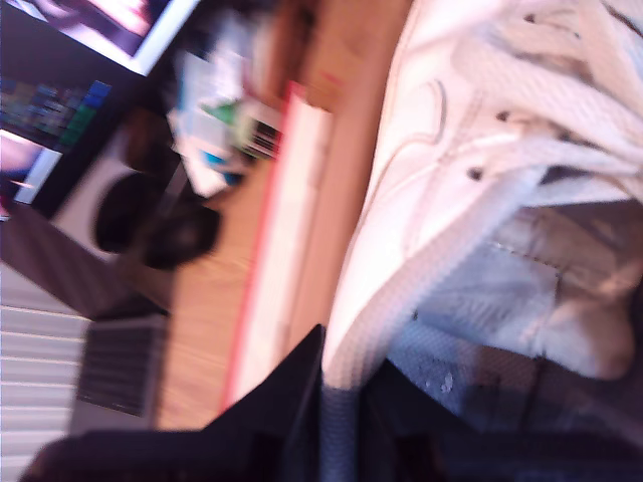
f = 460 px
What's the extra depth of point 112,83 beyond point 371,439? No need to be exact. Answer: About 43 centimetres.
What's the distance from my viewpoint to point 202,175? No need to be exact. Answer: About 56 centimetres.
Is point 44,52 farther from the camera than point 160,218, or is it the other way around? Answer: Point 160,218.
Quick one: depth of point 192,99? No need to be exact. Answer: About 52 centimetres.
